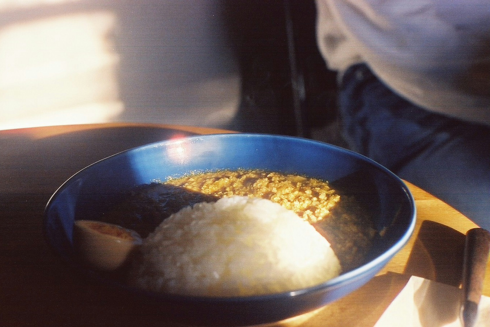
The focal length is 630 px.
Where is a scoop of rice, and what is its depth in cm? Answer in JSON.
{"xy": [234, 251], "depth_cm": 36.1}
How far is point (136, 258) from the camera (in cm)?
37.9
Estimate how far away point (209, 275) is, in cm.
35.0
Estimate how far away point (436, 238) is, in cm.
41.0
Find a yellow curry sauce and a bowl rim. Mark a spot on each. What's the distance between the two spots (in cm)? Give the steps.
Yellow curry sauce: pixel (297, 200), depth ≈ 44.6 cm
Bowl rim: pixel (259, 297), depth ≈ 29.7 cm
Gap in the image plane ≈ 5.8 cm
Depth gap = 44.6 − 29.7 = 14.9 cm
Total distance = √(gap in the image plane² + depth gap²) = √(5.8² + 14.9²) = 16.0 cm
